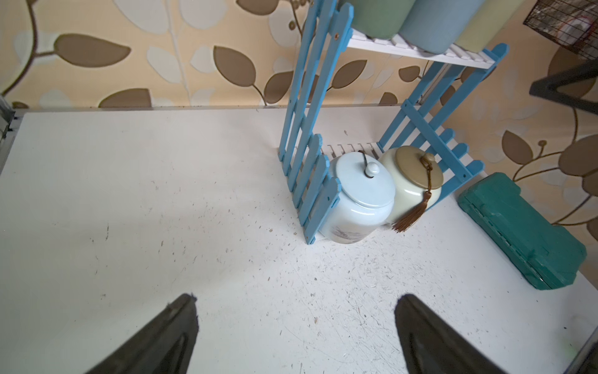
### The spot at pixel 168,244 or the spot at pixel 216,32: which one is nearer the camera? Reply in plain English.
Weighing the spot at pixel 168,244 against the spot at pixel 216,32 for camera distance, the nearer is the spot at pixel 168,244.

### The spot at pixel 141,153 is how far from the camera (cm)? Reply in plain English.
Along the camera's viewing axis, the spot at pixel 141,153 is 39.1 cm out.

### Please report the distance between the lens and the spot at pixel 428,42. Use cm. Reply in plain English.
From the look of it, the spot at pixel 428,42 is 25.2 cm from the camera.

